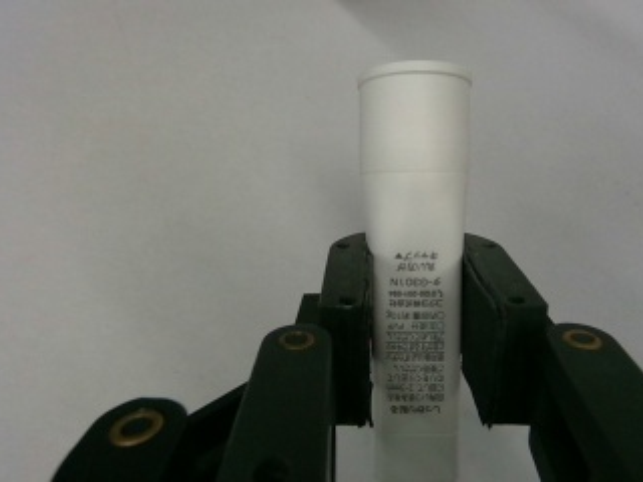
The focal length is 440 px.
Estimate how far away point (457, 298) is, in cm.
8.3
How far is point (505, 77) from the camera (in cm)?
16.9
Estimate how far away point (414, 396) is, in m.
0.082
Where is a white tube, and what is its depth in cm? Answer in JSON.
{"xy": [414, 201], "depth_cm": 8.0}
